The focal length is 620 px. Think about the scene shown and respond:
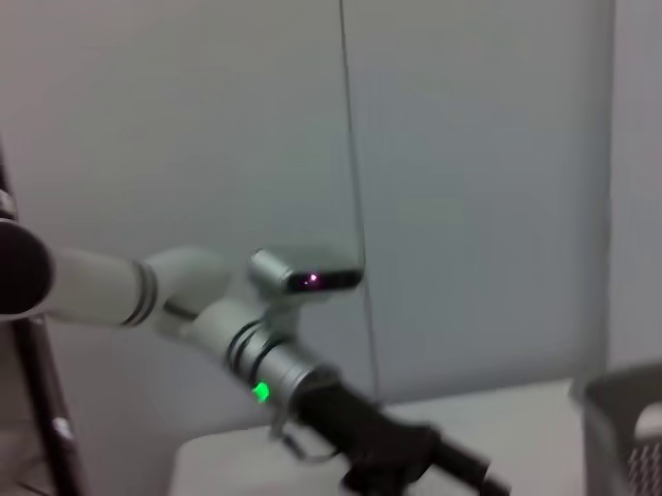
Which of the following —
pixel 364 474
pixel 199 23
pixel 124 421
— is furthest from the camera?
pixel 124 421

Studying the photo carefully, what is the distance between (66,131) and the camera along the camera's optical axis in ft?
2.305

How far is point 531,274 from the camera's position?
838mm

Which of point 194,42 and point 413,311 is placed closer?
point 194,42

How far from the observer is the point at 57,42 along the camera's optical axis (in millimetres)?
678

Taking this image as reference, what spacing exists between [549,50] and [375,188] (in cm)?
26.7

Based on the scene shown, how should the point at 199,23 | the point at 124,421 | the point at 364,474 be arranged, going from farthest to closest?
the point at 124,421, the point at 199,23, the point at 364,474

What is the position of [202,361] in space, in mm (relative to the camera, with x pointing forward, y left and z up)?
(796, 171, -140)

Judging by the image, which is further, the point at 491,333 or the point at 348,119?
the point at 491,333

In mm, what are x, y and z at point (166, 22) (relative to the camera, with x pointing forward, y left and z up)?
(690, 187, 250)

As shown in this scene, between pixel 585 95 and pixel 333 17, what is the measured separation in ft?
1.079

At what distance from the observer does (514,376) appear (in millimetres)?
875

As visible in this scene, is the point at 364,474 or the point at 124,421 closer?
the point at 364,474

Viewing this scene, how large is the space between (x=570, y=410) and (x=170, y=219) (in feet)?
1.766

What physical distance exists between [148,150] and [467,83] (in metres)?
0.385

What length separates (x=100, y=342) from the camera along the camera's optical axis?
771mm

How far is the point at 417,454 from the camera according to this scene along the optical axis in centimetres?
47.1

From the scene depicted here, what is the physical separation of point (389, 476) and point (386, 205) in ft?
1.277

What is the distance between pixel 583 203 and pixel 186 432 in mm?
596

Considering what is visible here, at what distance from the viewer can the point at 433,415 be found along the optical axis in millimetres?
790

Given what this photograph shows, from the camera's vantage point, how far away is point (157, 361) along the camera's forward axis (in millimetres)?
787

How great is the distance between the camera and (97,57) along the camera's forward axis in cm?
68.8

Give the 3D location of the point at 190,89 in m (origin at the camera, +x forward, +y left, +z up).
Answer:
(0.712, 0.165, 0.183)
